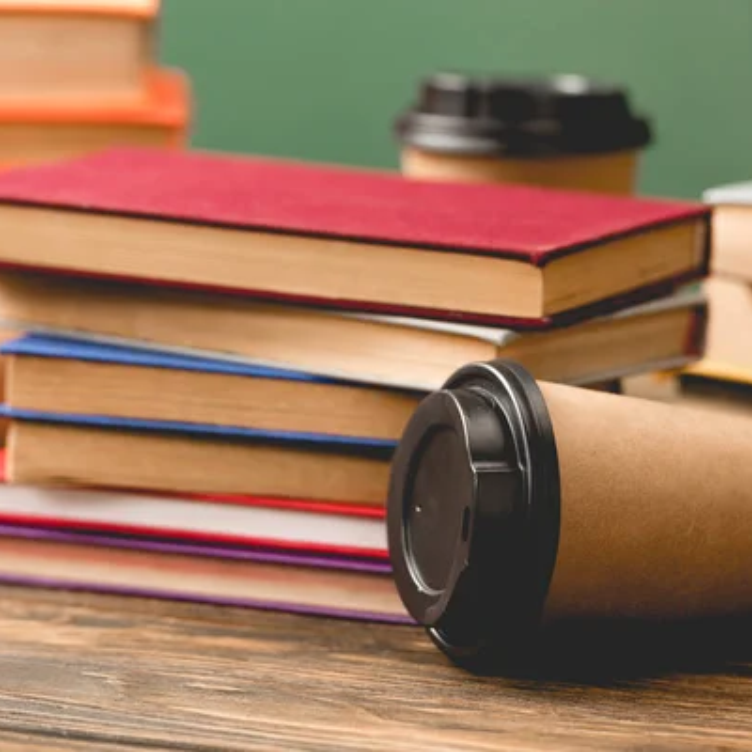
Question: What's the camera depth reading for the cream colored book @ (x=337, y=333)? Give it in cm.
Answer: 81.0

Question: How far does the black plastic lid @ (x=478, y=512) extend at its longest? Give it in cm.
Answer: 8.4

